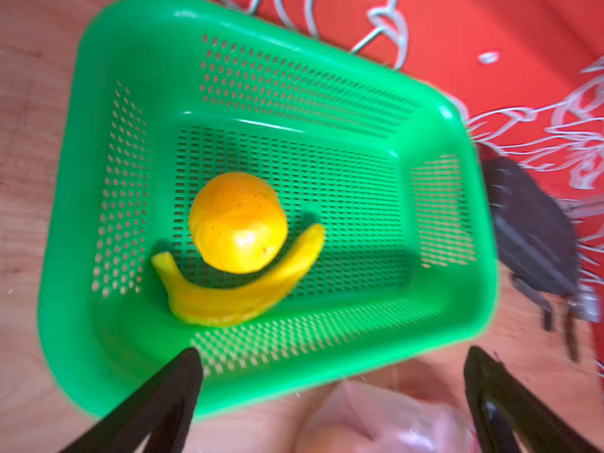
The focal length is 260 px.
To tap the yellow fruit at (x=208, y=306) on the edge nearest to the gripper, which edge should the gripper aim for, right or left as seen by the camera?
Right
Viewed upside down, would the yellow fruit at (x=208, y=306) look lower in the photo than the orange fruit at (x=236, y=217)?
No
